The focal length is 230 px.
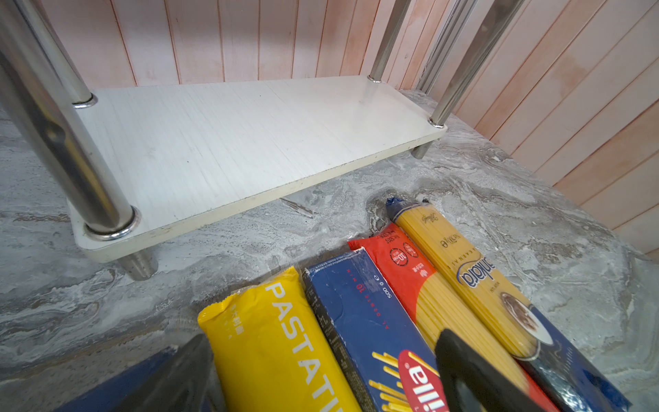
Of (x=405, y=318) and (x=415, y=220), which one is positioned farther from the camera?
(x=415, y=220)

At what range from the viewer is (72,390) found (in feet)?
0.495

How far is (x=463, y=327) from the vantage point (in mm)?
219

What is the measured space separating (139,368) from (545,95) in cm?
83.9

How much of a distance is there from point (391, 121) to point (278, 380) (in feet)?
1.160

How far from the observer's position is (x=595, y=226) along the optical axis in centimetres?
46.3

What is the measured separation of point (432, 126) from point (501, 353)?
323 mm

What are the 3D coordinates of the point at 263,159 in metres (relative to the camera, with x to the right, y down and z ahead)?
(-0.063, -0.049, 0.239)

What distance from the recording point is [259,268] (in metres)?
0.234

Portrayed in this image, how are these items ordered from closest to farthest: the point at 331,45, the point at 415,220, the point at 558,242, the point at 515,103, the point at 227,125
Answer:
the point at 227,125
the point at 415,220
the point at 558,242
the point at 331,45
the point at 515,103

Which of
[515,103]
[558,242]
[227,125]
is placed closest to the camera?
[227,125]

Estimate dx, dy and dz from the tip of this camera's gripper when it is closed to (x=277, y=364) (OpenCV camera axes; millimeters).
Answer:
(-32, 51, 69)

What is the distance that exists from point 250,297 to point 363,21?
59.7cm

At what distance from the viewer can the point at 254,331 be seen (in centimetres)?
17.3

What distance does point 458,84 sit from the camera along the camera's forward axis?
0.359 meters

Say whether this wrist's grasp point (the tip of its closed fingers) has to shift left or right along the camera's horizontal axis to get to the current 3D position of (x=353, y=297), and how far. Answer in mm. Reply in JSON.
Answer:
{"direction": "right", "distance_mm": 26}

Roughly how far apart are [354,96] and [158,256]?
0.356m

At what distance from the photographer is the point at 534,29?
21.58 inches

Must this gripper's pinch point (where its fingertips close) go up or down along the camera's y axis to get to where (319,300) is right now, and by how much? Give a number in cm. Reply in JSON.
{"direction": "down", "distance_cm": 2.2}

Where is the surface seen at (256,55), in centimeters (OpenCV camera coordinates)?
(-13.3, -28.4, 45.2)

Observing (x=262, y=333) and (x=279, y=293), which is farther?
(x=279, y=293)

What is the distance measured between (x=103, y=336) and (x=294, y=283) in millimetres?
145

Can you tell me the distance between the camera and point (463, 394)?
0.080 metres

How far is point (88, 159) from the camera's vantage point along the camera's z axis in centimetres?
12.3

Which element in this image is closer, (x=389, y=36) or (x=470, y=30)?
(x=389, y=36)

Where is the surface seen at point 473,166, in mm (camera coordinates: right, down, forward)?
(321, -89, 495)

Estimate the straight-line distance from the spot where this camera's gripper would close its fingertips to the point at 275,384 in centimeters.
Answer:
9.2
